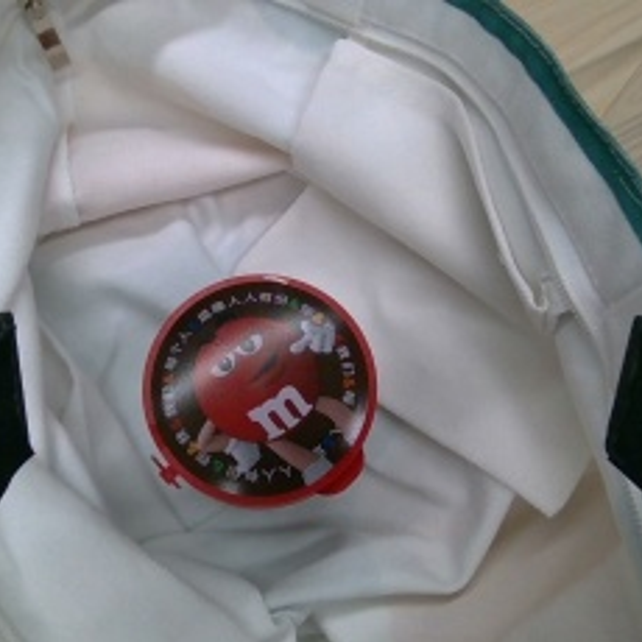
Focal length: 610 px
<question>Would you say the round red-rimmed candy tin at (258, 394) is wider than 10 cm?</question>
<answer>no</answer>
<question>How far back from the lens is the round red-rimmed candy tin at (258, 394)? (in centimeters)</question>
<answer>16.1 cm</answer>
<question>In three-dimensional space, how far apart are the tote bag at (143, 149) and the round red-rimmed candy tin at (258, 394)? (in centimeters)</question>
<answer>13.5 cm</answer>
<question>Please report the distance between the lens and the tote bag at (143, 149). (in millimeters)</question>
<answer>247 mm</answer>
